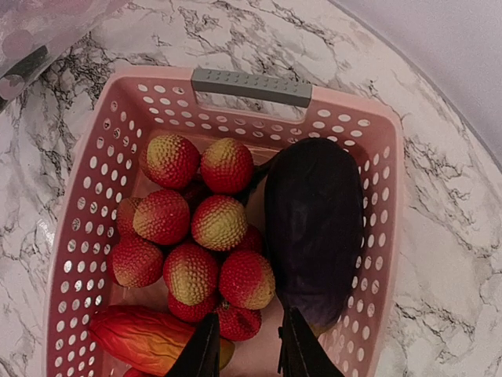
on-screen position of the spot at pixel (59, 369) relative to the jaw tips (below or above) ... below
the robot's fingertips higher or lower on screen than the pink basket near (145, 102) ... lower
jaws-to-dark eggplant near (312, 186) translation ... 4.0 cm to the right / 1.8 cm up / 8.1 cm forward
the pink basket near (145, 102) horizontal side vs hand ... left
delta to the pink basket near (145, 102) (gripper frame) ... 8.0 cm to the left / 6.0 cm up / 14.9 cm forward
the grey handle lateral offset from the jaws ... 0.7 cm to the right
